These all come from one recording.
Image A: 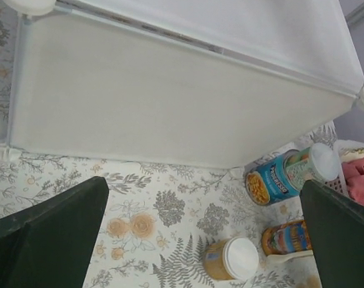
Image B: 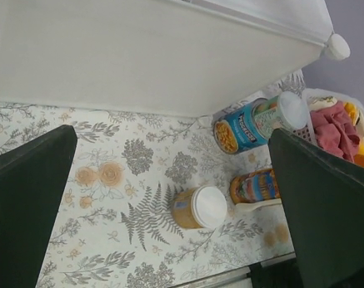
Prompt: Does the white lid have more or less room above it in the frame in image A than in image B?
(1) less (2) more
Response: (2)

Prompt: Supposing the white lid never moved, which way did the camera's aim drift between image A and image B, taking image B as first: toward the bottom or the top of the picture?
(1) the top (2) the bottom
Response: (1)

